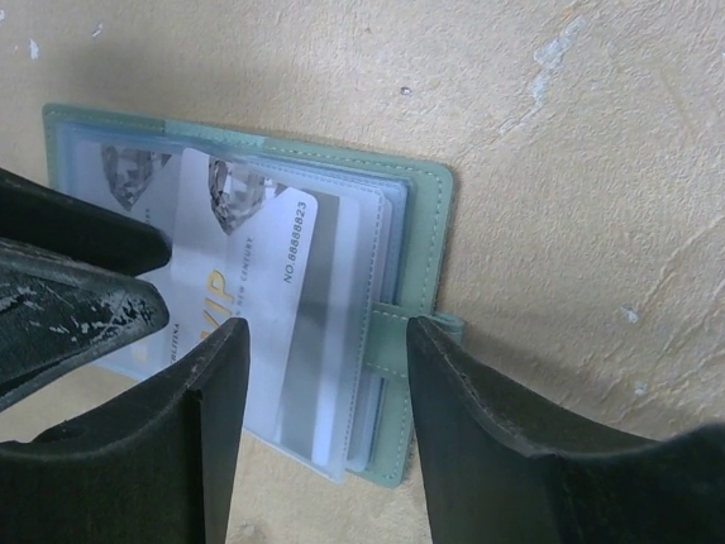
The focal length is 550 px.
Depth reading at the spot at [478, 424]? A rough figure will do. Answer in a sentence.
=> It's about 79 millimetres away.
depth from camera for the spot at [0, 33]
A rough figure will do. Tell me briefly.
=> 207 millimetres.
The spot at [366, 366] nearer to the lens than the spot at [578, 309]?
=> No.
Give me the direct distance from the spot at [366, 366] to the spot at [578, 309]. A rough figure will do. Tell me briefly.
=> Roughly 62 millimetres.
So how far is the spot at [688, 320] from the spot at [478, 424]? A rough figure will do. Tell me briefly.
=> Estimated: 79 millimetres.
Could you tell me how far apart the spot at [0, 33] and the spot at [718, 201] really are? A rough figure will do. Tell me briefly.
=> Around 249 millimetres.
